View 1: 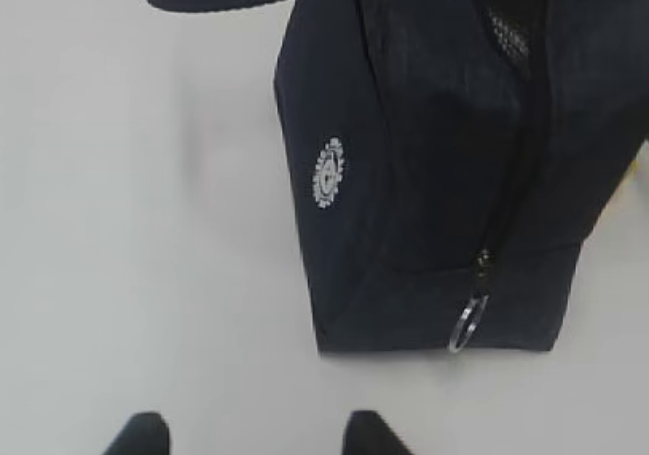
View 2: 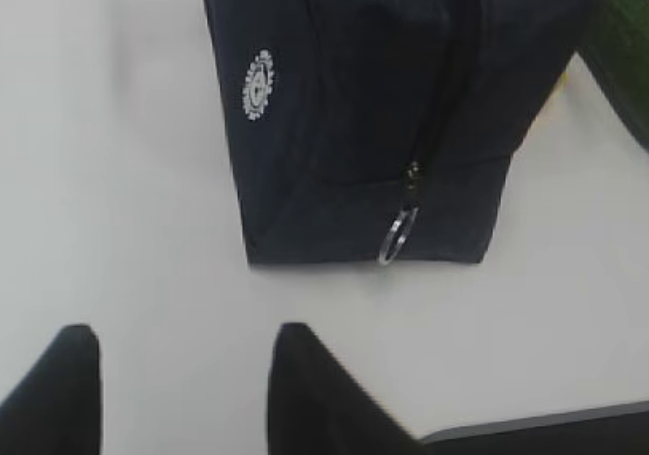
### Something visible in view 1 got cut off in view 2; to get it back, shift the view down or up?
up

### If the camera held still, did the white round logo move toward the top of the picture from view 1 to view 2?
yes

